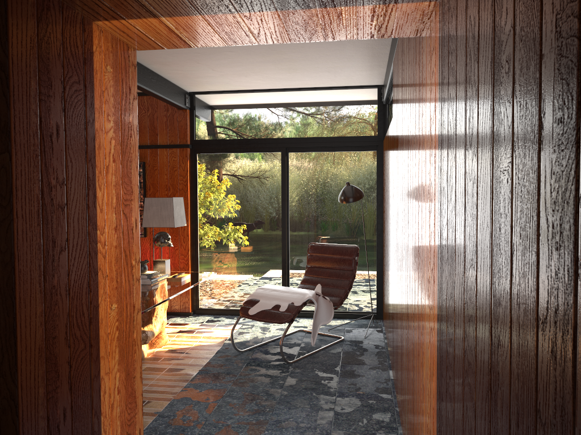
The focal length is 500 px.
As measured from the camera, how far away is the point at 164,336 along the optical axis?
4618mm

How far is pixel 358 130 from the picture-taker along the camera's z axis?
5.53 metres

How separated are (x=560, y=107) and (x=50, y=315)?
4.54 ft

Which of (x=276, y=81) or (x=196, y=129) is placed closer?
(x=276, y=81)

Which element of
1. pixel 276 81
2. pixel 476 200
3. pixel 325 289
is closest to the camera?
pixel 476 200

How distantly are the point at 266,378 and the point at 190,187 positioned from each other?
8.95 feet

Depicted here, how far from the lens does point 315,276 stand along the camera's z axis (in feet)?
16.7

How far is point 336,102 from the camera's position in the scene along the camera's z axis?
5.55 meters

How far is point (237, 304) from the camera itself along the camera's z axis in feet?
19.0

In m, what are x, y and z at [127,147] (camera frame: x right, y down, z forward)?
(-0.62, -0.27, 1.92)

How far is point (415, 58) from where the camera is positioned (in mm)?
2202

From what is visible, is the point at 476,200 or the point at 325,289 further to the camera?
the point at 325,289

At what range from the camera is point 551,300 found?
24.2 inches

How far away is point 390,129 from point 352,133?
57.8 inches

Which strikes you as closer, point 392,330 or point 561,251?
point 561,251

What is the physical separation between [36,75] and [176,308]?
4.71 m

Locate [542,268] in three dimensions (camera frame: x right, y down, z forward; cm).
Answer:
(32, 7, 65)

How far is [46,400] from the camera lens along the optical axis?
142cm

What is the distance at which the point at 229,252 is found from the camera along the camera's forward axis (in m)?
5.79

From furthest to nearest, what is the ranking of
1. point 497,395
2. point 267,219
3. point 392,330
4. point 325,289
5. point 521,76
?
point 267,219 > point 325,289 > point 392,330 > point 497,395 > point 521,76

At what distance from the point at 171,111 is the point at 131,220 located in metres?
4.04

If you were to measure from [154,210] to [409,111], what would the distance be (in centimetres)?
287

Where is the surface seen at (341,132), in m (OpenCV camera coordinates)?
(0.57, -0.94, 5.56)
